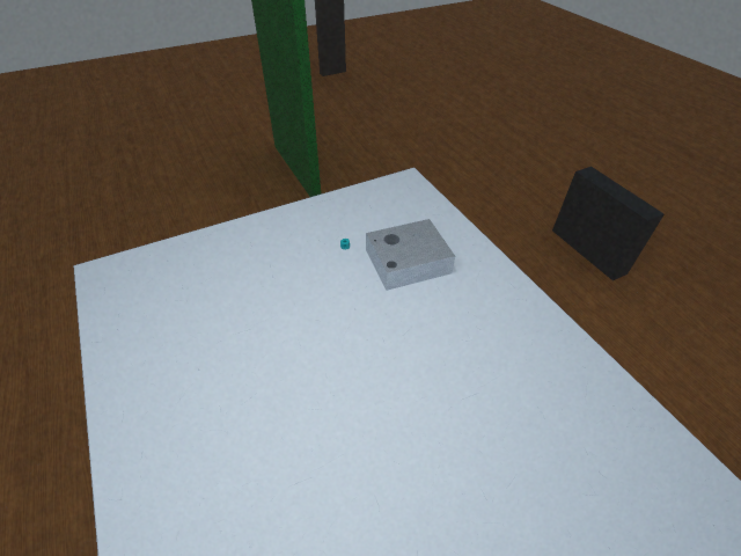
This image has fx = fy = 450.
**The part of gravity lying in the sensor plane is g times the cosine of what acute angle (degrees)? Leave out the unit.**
47

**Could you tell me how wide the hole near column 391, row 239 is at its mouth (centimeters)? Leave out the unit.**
4.0

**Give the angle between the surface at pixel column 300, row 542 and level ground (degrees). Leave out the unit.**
0

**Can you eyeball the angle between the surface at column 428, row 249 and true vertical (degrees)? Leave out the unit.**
90

